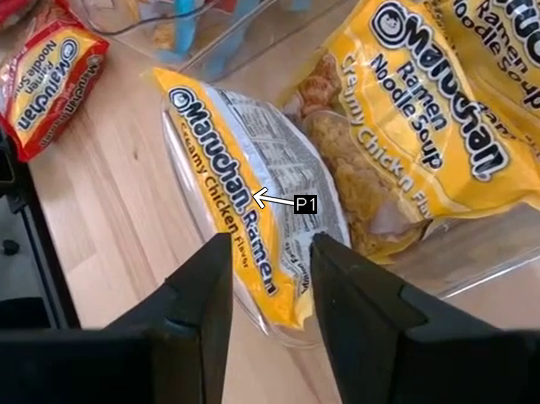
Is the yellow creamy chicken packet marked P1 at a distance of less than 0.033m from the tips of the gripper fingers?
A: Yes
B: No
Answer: B
